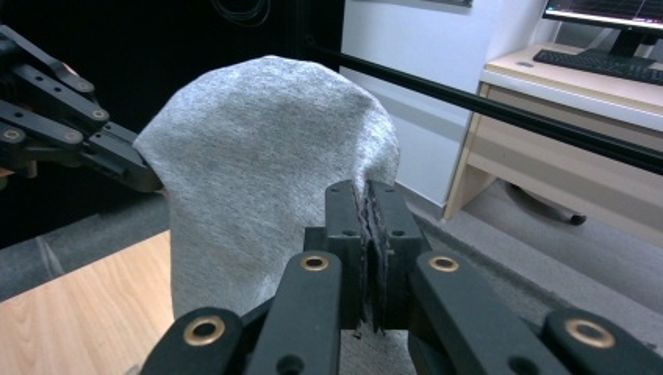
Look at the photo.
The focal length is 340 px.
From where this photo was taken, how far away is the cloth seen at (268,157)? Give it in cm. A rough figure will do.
about 16 cm
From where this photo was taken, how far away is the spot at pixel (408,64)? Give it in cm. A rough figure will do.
about 142 cm
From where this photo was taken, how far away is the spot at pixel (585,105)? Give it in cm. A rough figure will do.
about 103 cm
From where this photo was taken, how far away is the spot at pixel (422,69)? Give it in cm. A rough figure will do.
about 138 cm
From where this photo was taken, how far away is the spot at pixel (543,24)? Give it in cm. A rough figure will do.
about 145 cm
